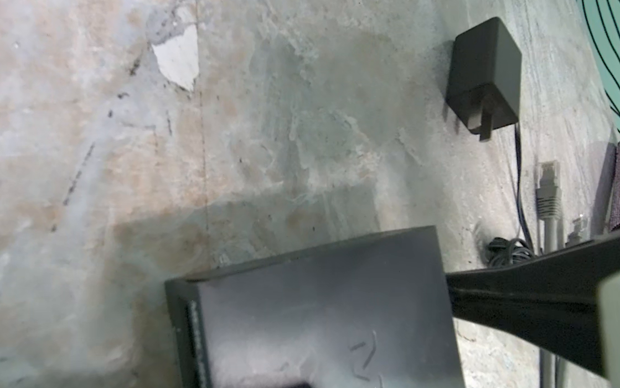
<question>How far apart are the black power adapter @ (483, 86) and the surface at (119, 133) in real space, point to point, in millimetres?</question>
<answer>190 millimetres.</answer>
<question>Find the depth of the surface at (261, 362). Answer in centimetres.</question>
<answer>8.6 centimetres.</answer>
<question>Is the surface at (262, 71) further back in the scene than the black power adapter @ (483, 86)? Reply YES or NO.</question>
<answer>NO.</answer>
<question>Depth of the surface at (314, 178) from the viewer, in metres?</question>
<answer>0.142 metres.</answer>
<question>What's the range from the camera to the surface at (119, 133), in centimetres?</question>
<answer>9.4 centimetres.</answer>
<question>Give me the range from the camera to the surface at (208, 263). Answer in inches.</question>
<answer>4.2 inches.</answer>
